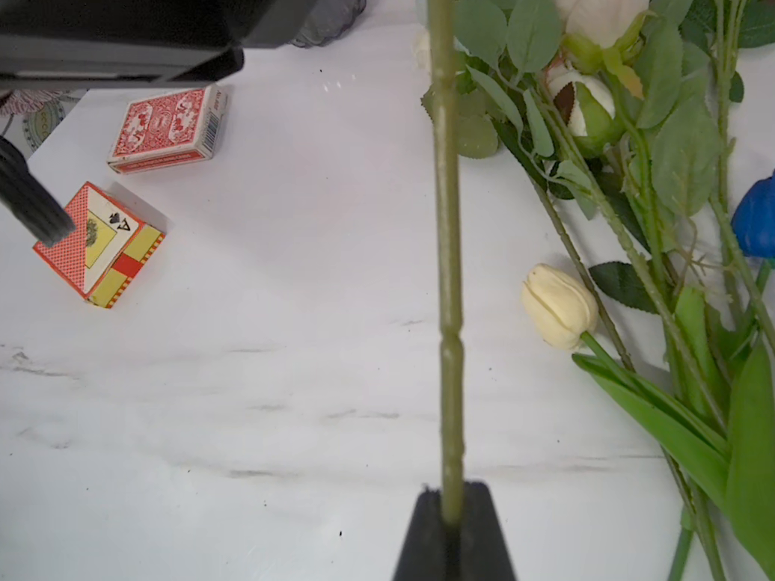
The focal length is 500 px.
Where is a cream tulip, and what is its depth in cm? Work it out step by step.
Location: (556, 309)
Edge pixels: (526, 278), (588, 333)
Apparent size = sqrt((588 - 526)**2 + (333 - 278)**2) = 83 px
Real size ~ 4.1 cm
Depth = focal length * real size / apparent size = 500 * 4.1 / 83 = 24.7 cm
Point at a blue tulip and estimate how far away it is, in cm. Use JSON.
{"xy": [773, 215], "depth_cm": 24.6}
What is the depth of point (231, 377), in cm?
33.2
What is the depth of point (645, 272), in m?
0.25
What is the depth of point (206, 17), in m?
0.10
